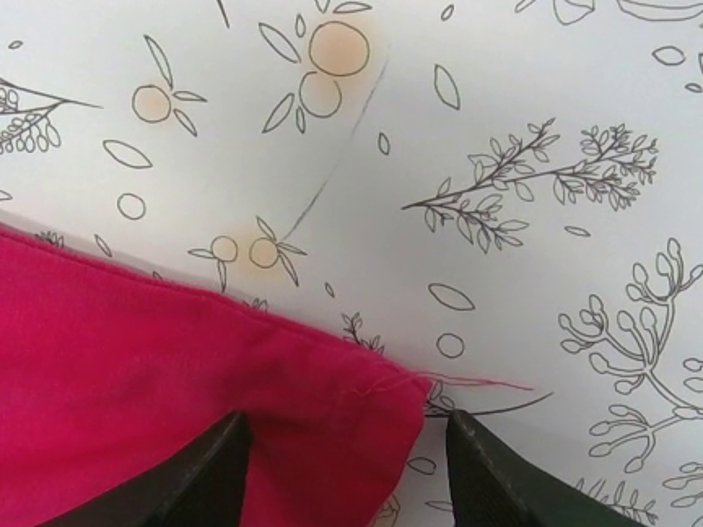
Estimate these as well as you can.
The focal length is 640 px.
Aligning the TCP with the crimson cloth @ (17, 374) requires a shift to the left.
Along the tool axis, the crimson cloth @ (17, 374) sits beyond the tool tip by 0.9 centimetres.
